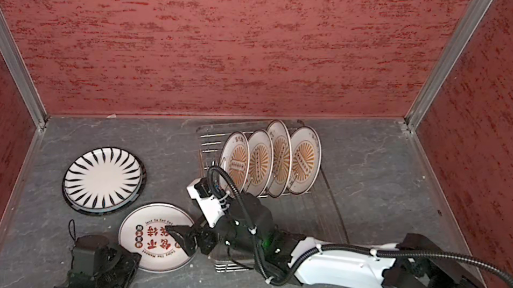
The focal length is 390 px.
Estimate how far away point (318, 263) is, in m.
0.596
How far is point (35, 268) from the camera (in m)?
0.922
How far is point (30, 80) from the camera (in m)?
1.174
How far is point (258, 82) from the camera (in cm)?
117.1
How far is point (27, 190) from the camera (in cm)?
108.1
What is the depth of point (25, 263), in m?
0.931
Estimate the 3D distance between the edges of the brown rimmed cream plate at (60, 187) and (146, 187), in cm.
22.7
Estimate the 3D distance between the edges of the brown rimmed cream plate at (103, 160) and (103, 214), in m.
0.164
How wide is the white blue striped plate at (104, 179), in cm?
21.5
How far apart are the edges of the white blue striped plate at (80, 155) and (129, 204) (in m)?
0.221
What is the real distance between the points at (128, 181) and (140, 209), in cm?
9.8
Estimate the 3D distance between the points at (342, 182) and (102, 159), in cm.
67.9
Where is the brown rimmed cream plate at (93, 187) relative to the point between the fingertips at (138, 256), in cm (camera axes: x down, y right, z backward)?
-15.2, -14.2, -13.1
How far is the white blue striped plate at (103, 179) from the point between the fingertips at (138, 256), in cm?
26.0
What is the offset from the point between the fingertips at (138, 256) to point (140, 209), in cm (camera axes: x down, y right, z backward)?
-9.8, -1.0, -8.4
